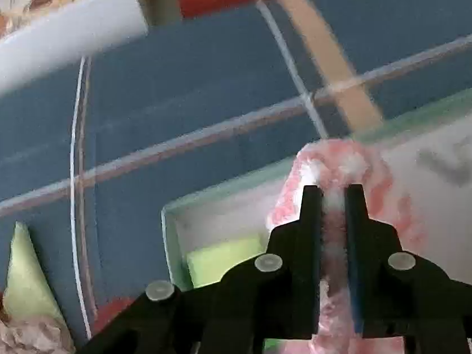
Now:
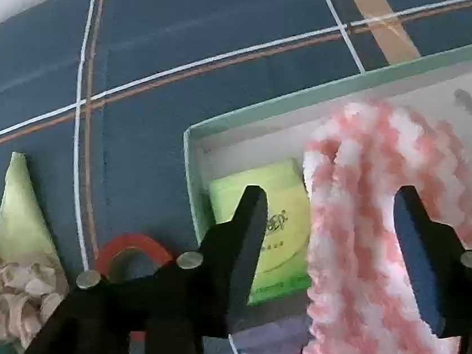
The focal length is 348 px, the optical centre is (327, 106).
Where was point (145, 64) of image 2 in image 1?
[129, 143]
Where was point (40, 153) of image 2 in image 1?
[41, 225]
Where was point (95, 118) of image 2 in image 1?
[88, 192]
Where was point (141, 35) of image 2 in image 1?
[125, 115]
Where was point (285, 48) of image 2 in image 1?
[253, 122]
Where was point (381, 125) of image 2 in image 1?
moved
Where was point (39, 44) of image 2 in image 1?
[33, 121]
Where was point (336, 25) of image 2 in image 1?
[302, 94]
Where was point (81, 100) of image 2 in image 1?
[74, 175]
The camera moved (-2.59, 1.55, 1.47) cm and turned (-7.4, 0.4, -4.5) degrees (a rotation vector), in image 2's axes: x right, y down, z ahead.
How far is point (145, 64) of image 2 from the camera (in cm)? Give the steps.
Same point in image 1: (129, 143)
Lens distortion: too large to triangulate
Depth ≈ 22.1 cm
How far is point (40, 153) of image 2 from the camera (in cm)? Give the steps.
Same point in image 1: (41, 225)
Lens distortion: too large to triangulate
Depth ≈ 17.8 cm
